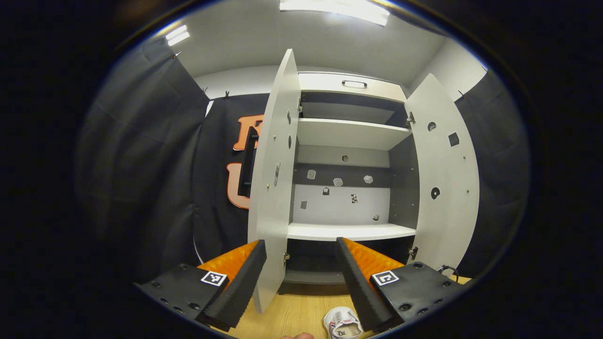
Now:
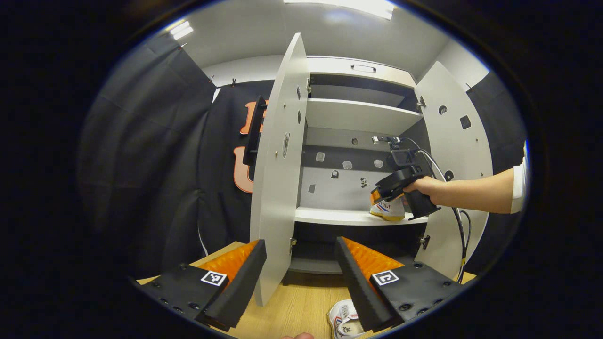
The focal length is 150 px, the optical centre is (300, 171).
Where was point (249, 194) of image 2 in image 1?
[244, 209]
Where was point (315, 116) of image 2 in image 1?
[306, 134]
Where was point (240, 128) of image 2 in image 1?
[233, 144]
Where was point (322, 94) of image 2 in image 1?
[313, 113]
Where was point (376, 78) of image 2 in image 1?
[367, 94]
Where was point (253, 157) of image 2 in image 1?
[247, 188]
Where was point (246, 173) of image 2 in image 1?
[239, 189]
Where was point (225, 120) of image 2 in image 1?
[218, 135]
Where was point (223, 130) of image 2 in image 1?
[216, 145]
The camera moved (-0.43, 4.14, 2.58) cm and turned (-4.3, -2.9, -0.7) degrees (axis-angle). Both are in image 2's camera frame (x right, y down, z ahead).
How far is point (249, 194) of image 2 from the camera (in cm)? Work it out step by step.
Same point in image 1: (244, 209)
Lens distortion: too large to triangulate
Depth ≈ 93.7 cm
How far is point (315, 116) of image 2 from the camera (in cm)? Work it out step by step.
Same point in image 1: (306, 134)
Lens distortion: too large to triangulate
Depth ≈ 65.0 cm
